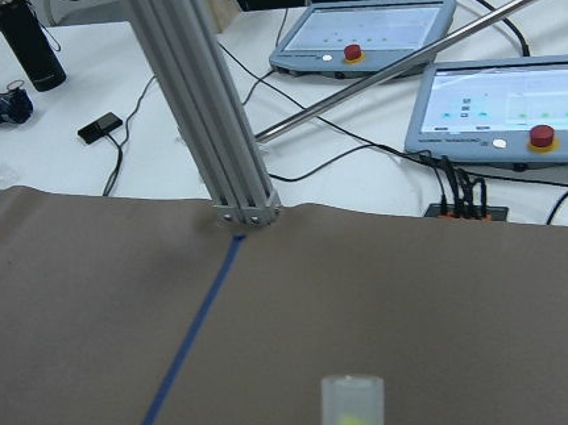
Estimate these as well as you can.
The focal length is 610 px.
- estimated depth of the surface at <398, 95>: 0.945 metres
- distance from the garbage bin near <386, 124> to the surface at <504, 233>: Not in frame
